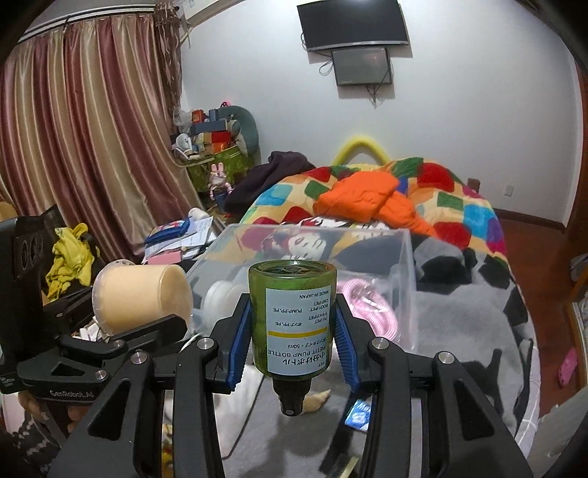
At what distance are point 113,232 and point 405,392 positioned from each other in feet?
6.283

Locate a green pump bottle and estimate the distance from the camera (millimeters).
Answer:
(292, 316), 95 millimeters

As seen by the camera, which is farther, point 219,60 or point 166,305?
point 219,60

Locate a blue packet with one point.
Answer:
[358,417]

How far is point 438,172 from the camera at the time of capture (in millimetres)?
700

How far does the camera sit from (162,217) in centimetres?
166.3

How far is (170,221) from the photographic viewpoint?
1.727 m

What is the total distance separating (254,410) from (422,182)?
0.843m

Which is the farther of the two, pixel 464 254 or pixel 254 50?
pixel 254 50

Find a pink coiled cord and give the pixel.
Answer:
(371, 309)

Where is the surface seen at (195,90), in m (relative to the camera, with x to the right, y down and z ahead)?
(-0.927, -1.513, 1.721)

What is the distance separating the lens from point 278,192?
2.903 feet

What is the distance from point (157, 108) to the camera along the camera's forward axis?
1475 mm

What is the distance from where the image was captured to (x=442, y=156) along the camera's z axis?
52.26 inches

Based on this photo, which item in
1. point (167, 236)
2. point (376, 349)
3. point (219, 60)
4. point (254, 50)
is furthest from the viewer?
point (219, 60)

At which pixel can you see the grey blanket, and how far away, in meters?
[459, 320], 0.203 meters

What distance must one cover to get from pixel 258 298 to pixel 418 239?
40.2 centimetres

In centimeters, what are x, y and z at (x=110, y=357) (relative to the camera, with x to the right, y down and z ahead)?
(-9.4, 5.9, 8.0)

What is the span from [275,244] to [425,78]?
1640 mm

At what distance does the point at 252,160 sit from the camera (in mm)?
1897

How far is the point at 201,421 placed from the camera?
0.144ft
